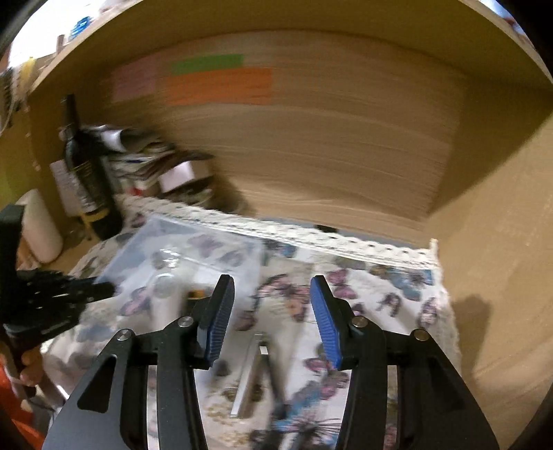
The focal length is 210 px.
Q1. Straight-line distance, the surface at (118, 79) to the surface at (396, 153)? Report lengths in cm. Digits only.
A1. 58.1

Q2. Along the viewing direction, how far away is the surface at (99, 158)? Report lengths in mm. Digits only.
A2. 267

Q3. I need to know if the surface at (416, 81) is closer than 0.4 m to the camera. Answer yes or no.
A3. Yes.

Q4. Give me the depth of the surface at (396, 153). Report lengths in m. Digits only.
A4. 0.286

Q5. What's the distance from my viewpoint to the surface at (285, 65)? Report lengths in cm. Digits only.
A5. 24.9

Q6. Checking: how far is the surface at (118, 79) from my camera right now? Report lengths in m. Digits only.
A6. 0.291

